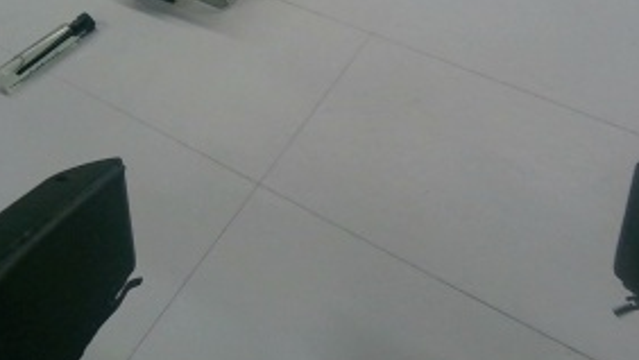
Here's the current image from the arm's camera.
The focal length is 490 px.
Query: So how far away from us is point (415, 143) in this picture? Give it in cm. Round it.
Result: Approx. 20 cm
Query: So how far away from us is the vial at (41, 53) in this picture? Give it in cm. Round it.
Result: Approx. 23 cm
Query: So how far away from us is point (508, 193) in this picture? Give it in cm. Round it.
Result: Approx. 19 cm
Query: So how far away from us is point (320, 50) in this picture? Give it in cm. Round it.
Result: Approx. 23 cm
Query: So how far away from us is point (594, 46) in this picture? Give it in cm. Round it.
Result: Approx. 22 cm
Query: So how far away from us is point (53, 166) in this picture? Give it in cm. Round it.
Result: Approx. 20 cm
